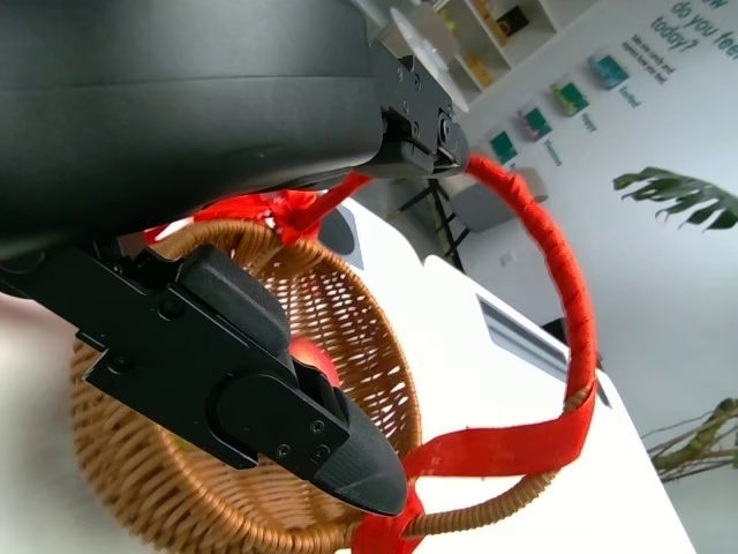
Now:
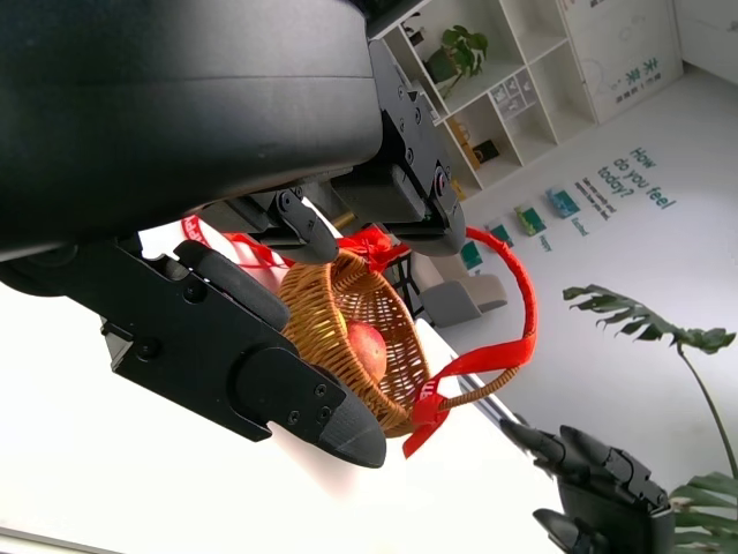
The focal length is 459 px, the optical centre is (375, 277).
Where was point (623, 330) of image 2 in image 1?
[690, 220]
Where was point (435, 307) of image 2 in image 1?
[468, 212]
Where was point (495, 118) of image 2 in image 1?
out of view
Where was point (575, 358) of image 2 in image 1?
[629, 250]
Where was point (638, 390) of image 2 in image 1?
[702, 278]
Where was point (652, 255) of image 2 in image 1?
[720, 120]
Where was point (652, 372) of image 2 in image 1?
[719, 256]
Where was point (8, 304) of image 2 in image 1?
out of view
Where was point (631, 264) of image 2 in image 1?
[693, 134]
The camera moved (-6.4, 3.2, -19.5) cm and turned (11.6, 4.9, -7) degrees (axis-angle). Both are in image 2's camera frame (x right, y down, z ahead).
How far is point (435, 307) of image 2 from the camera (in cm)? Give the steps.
Same point in image 1: (468, 212)
Lens distortion: small
Without the rotation = (468, 212) rotated by (-11.6, -4.9, 7) degrees = (429, 315)
Disparity in y = 315 - 307 = 8 px, too small to triangulate
Estimated depth: about 297.3 cm
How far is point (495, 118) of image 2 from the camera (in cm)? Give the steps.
Same point in image 1: out of view, so can't triangulate
Estimated depth: about 373.5 cm
